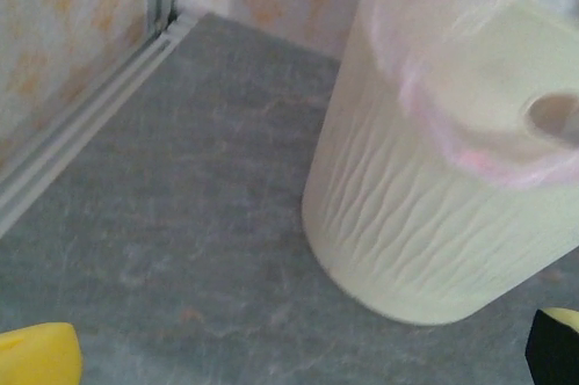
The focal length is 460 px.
Input: In the direction the gripper is pointing, how far off is the bin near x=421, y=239? Use a full sentence.
Output: Only counting the approach direction, the bin is forward of the fingertip plane by 19.7 cm.
Input: On which side, left or right, of the fingers is the bin? Use a full sentence.
Output: Relative to my fingers, the bin is on my right.
